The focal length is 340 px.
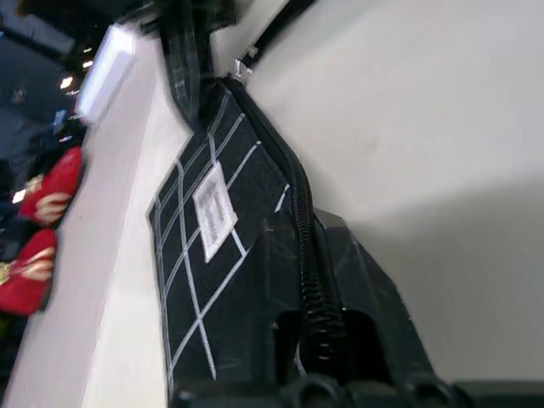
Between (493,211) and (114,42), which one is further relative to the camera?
(114,42)

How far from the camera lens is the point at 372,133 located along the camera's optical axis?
0.13 m

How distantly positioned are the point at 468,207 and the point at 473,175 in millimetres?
10

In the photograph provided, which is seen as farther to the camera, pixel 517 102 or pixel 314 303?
pixel 517 102

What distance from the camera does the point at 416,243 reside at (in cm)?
10.5

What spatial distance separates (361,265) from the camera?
0.234 feet

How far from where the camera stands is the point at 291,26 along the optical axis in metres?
0.21

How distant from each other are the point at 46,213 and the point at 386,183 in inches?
26.10

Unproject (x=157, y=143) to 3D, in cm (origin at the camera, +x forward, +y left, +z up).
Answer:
(33.3, 11.2, 5.9)

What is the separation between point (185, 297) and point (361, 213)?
8.7 cm

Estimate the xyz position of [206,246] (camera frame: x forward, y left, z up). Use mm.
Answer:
(155, 30, -20)

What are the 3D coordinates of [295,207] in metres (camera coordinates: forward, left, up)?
(0.099, -0.007, -0.002)

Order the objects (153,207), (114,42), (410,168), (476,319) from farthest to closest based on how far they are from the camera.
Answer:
(114,42)
(153,207)
(410,168)
(476,319)

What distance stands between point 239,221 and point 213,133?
74 millimetres

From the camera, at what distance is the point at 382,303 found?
6.4cm

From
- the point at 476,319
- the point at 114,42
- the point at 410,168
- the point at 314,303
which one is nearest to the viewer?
the point at 314,303

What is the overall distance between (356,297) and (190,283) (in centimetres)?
10.6

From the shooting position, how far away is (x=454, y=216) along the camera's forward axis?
10.0 centimetres

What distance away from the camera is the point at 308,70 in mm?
178

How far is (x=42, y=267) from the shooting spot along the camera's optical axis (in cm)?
52.0

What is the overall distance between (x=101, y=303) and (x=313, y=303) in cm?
31.0

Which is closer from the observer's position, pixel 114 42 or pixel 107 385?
pixel 107 385

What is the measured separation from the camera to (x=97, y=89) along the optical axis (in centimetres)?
61.5
